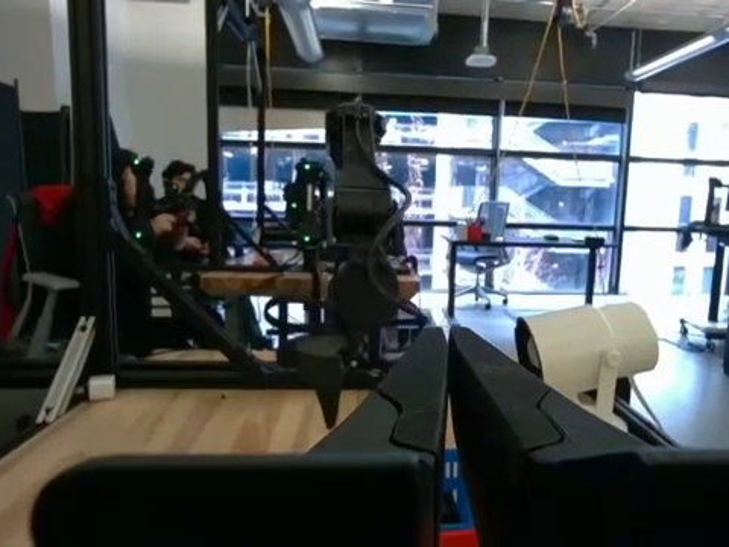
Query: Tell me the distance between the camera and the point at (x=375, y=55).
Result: Its depth is about 13.5ft.
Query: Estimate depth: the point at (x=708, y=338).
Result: 10.8ft or so.
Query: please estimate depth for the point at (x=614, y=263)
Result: Close to 14.2ft.
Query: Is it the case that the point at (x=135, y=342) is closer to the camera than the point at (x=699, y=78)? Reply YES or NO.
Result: YES
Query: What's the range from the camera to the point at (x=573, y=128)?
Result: That's 13.8ft.
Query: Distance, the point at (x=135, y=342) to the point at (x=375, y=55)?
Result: About 12.6ft apart.
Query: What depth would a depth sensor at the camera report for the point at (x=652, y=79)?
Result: Depth: 13.4ft.
